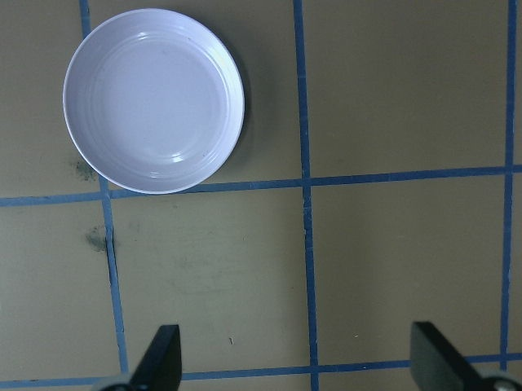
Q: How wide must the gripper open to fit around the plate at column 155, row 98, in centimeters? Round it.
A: About 20 centimeters
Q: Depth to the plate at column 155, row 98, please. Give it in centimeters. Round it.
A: About 43 centimeters
